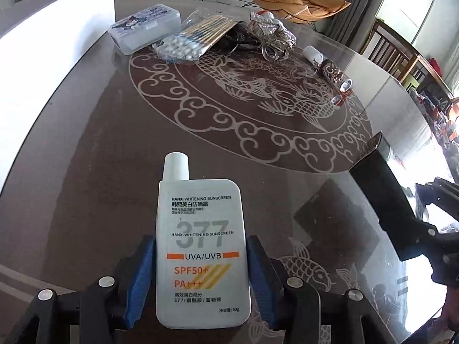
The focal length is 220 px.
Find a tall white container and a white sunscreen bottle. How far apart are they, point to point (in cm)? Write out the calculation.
Tall white container: pixel (200, 281), depth ~ 10.2 cm
White sunscreen bottle: pixel (201, 254), depth ~ 10.9 cm
Difference across the image ~ 1.3 cm
Depth difference = 10.9 - 10.2 = 0.7 cm
Distance = sqrt(difference across the image**2 + depth difference**2) = sqrt(1.3**2 + 0.7**2) = 1.5 cm
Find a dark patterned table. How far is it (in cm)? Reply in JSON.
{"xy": [81, 160], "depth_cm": 15.1}
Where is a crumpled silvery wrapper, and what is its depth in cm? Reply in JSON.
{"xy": [269, 29], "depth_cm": 23.5}
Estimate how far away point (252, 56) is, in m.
0.26
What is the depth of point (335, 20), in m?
1.69
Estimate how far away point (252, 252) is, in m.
0.10
